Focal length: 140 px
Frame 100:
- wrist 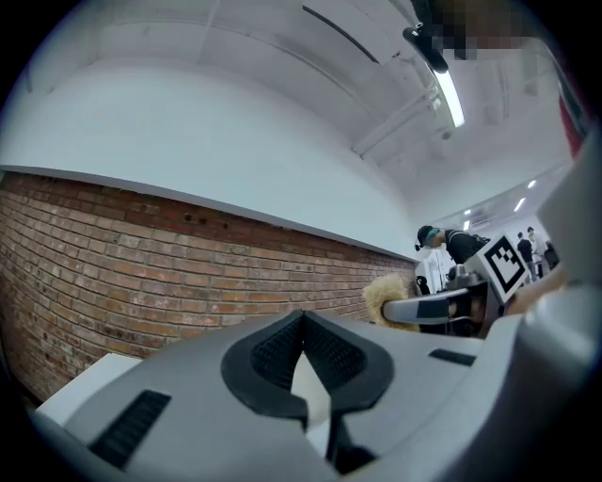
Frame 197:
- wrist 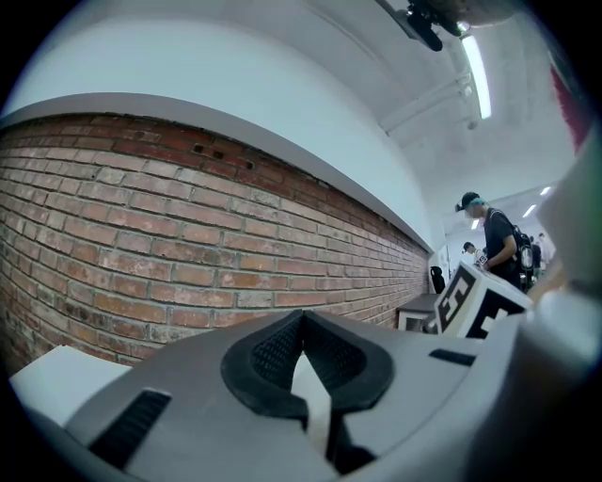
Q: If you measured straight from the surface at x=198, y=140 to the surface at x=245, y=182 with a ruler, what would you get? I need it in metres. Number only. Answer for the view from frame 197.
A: 0.248
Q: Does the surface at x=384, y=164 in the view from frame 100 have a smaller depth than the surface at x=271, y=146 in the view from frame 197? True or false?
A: False
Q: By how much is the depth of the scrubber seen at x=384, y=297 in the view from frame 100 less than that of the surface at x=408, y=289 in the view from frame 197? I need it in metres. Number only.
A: 1.097
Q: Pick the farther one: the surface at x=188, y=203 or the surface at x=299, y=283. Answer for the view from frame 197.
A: surface at x=299, y=283
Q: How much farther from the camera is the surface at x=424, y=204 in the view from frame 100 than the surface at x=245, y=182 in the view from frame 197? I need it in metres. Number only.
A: 1.910
